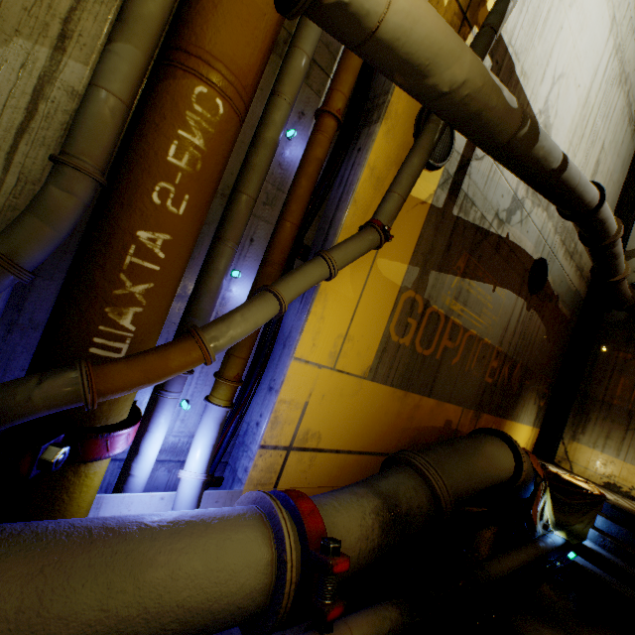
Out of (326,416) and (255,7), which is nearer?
(255,7)

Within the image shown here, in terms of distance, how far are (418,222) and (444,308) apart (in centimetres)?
155

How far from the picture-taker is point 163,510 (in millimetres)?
2998

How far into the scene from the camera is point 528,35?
17.0 ft

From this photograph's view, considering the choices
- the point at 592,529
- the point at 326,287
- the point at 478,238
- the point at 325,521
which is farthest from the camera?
the point at 592,529

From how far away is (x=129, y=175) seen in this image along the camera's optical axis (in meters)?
2.26

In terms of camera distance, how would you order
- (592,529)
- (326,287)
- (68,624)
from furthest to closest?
(592,529)
(326,287)
(68,624)

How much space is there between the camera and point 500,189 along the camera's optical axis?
5.55 metres

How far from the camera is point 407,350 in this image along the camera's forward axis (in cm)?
484

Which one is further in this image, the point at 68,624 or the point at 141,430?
the point at 141,430

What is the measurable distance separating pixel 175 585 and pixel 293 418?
1995 mm

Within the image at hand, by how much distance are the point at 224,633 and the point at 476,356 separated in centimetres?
563

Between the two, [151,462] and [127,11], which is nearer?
[127,11]

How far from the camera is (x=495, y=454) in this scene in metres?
4.64

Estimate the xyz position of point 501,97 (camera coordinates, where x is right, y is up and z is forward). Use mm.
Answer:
(1703, 2033, 2938)

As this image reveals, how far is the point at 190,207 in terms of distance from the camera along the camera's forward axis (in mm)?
2471

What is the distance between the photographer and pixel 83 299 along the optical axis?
222 centimetres

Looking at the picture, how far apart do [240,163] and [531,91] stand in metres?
5.58

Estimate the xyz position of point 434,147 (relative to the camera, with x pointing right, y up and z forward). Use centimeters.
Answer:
(136, 198, 369)

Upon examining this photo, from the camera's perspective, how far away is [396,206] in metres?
3.54

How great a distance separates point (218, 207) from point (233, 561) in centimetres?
302

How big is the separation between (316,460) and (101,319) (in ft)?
9.96

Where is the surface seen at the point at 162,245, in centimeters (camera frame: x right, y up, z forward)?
(-117, 54, 238)
